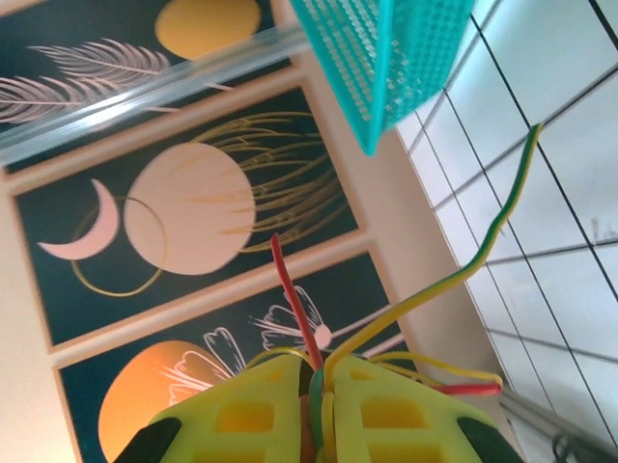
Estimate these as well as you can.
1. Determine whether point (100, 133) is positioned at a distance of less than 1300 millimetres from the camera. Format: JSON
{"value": true}
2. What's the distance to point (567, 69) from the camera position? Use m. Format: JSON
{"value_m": 0.254}
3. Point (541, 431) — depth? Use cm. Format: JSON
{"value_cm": 51.8}
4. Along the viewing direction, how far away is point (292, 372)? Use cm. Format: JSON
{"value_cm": 8.0}
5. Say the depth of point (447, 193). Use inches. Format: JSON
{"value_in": 20.9}
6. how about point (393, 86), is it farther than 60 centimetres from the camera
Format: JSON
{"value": false}
